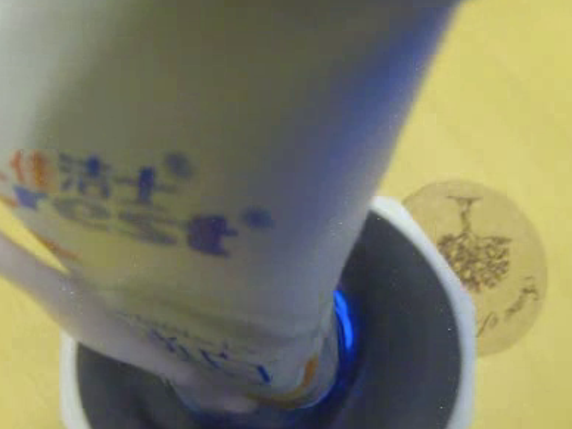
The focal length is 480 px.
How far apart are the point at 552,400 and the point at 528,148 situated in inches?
5.79

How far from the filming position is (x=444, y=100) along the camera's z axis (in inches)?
9.24

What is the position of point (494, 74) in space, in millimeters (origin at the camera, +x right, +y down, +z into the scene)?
(121, -94, 244)

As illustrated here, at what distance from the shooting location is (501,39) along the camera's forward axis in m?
0.255

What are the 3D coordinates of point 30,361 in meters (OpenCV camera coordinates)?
(-0.127, 0.081, 0.199)

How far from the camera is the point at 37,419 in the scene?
0.625 ft

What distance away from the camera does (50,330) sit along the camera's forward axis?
0.670 ft

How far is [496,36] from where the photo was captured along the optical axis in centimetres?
25.6

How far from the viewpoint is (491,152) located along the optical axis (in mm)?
226

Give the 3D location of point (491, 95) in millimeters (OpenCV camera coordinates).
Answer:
(115, -77, 238)

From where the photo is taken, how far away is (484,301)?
0.201 m

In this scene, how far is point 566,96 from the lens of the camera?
0.244m

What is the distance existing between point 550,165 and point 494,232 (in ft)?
0.200

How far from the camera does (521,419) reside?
0.607ft
